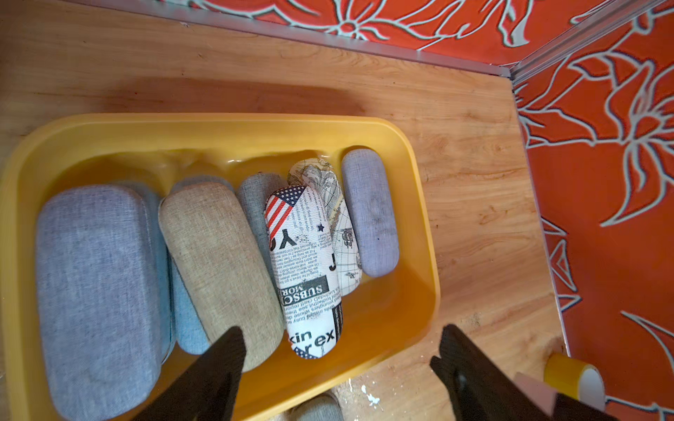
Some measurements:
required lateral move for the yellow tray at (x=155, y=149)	left
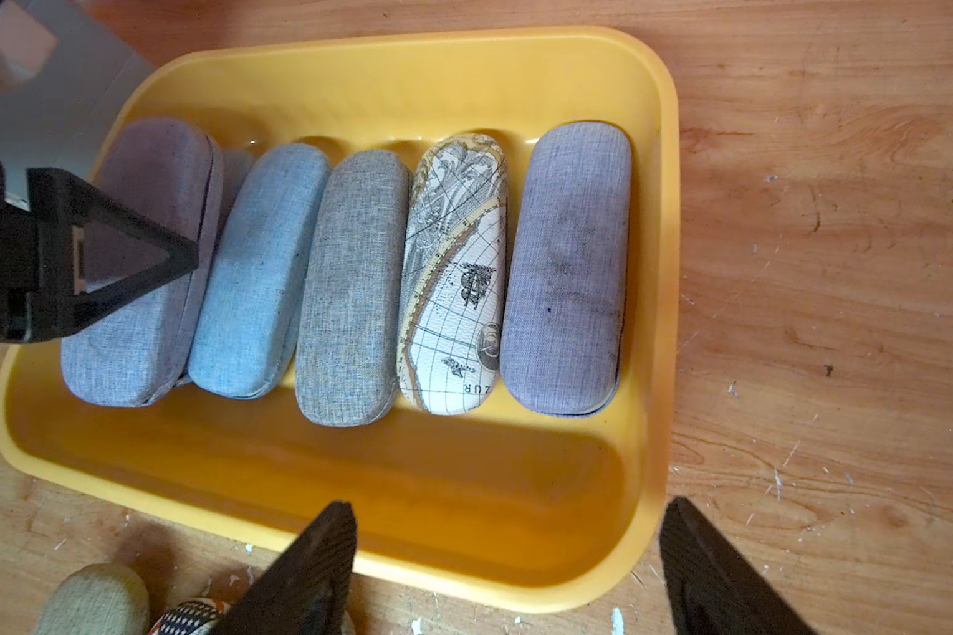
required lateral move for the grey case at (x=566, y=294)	right
